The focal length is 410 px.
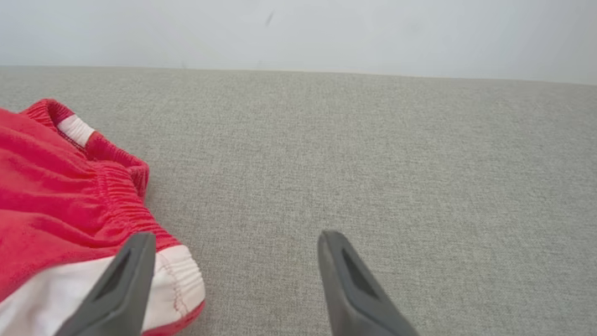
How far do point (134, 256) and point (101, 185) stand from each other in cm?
8.1

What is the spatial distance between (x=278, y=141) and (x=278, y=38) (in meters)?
0.285

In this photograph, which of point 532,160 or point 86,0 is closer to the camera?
point 532,160

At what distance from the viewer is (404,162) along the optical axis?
274 millimetres

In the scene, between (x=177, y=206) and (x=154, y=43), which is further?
(x=154, y=43)

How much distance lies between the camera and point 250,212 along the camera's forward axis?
0.744ft

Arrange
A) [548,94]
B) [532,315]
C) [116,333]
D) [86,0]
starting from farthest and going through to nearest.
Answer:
[86,0]
[548,94]
[532,315]
[116,333]

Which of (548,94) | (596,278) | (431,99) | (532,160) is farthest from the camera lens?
(548,94)

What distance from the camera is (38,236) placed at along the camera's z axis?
0.110 metres

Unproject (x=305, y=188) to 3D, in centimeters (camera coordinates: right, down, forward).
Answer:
(0.4, 1.3, 24.5)

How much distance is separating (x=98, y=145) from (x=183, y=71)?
0.579ft

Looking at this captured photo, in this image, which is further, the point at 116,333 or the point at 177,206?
the point at 177,206

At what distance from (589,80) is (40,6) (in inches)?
27.31

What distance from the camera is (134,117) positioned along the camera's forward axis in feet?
0.979

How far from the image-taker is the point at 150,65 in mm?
552

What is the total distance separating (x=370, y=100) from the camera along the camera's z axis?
1.141ft

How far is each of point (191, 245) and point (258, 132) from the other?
10.9cm

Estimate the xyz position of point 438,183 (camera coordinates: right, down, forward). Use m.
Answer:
(0.083, 0.010, 0.261)

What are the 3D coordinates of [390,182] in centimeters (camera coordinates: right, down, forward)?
(5.4, 0.9, 25.7)

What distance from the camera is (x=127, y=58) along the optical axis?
0.545 meters

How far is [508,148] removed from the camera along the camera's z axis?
300 millimetres

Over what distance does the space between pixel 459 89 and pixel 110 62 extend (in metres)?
0.436

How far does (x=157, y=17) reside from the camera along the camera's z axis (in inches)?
20.18
